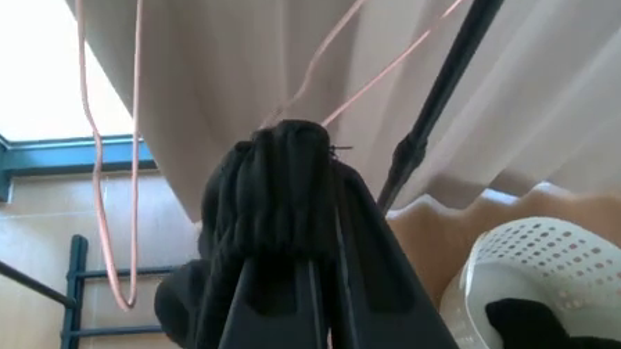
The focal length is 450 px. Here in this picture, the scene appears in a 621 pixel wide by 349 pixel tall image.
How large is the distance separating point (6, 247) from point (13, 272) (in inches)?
17.93

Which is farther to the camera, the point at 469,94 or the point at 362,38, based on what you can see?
the point at 469,94

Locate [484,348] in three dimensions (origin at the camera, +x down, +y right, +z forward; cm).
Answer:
(37.0, 36.9, 96.3)

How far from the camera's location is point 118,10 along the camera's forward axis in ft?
2.066

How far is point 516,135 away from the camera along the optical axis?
1042mm

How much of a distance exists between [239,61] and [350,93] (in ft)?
0.736

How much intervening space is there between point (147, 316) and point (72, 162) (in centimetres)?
54.0

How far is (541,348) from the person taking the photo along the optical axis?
1.093 meters

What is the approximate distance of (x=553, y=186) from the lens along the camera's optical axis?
1.479 m

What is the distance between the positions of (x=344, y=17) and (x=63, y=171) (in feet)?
3.681

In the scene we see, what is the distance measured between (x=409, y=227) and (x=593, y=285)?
49.0 cm

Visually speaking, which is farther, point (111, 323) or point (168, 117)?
point (111, 323)

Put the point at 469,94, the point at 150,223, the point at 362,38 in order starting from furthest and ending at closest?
the point at 150,223
the point at 469,94
the point at 362,38

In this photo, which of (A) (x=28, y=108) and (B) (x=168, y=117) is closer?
(B) (x=168, y=117)

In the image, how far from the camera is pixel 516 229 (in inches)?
44.32

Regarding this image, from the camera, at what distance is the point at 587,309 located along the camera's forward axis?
3.912 feet

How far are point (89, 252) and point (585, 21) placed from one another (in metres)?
1.322

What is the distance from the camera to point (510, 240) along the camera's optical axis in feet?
3.906

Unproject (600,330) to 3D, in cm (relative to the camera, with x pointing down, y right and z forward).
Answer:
(38.8, 71.9, 114.2)

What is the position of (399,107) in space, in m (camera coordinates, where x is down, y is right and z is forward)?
(-0.142, 0.189, 0.979)

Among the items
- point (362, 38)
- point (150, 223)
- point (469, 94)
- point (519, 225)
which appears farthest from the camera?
point (150, 223)

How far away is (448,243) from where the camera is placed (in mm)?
1394

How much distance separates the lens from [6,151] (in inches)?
54.08
